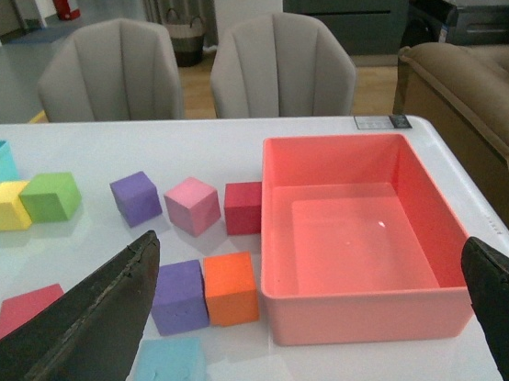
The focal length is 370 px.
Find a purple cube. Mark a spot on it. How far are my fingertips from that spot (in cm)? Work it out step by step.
Where the fingertips would meet: at (309, 247), depth ≈ 10.0 cm
Purple cube: at (180, 295), depth ≈ 42.0 cm
Forward = object depth − fingertip depth = 42.0 − 10.0 = 32.0 cm
Right of the fingertips ≈ -12.3 cm
Down from the fingertips ≈ 12.8 cm
Distance = √(forward² + right² + down²) = √(32.0² + (-12.3)² + 12.8²) = 36.6 cm
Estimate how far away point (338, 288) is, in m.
0.49
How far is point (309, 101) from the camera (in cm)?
112.8
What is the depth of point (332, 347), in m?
0.43
